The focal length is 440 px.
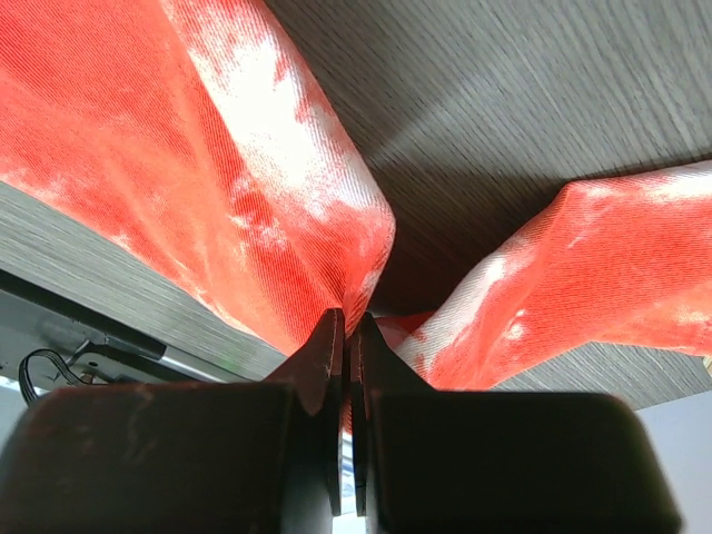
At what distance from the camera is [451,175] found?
18.0cm

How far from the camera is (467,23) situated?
0.137 meters

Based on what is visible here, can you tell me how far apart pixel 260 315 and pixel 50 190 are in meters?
0.100

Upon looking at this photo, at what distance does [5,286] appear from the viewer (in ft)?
0.791

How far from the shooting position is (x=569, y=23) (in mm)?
136

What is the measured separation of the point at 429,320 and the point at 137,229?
5.22 inches

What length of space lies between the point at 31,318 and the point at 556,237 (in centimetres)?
29.6

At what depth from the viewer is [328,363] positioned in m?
0.095

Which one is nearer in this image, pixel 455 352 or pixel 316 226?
pixel 316 226

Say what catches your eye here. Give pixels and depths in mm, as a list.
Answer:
- fabric [167, 167]: 169 mm

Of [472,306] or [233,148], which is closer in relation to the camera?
[233,148]

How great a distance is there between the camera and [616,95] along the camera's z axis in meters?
0.153

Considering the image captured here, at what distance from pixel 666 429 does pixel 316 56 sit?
380mm

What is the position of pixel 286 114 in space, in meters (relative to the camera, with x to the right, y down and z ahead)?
(-0.022, -0.046, 0.132)

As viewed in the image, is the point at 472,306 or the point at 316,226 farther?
the point at 472,306

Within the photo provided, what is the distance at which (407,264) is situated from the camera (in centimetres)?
22.1

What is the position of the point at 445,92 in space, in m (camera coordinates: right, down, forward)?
(0.031, -0.062, 0.154)

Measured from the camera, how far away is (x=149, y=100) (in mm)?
153
